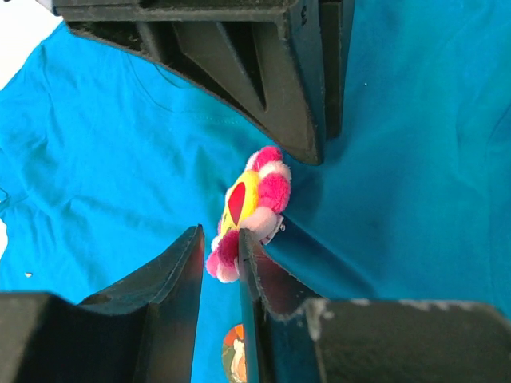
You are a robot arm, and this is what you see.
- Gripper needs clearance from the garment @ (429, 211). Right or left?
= left
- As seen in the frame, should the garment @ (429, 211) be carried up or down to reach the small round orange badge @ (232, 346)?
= down
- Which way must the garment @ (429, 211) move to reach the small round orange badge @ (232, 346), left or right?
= left
